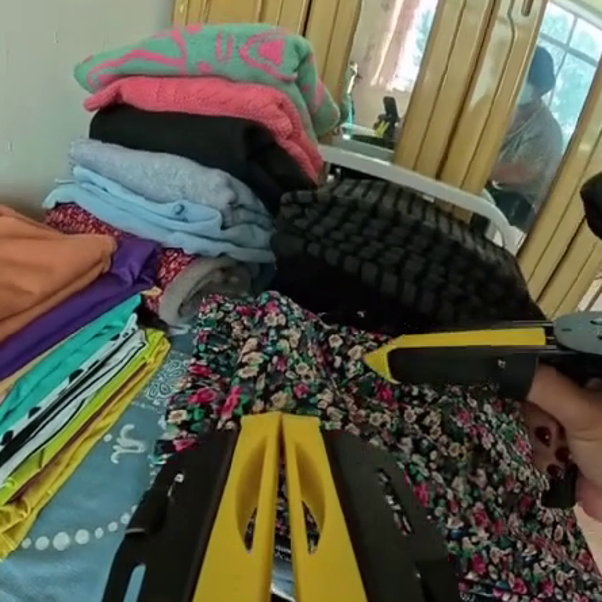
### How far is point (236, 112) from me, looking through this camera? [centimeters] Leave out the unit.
51.9

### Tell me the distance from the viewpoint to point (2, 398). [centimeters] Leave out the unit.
24.8

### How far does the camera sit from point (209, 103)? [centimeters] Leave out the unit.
52.4

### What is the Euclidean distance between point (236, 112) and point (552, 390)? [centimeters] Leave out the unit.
51.3

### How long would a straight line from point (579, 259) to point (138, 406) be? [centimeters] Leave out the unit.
98.6

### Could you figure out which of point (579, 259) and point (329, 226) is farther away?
point (579, 259)

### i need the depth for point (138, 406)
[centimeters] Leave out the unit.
40.9

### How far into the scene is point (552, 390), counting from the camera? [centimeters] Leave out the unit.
15.4

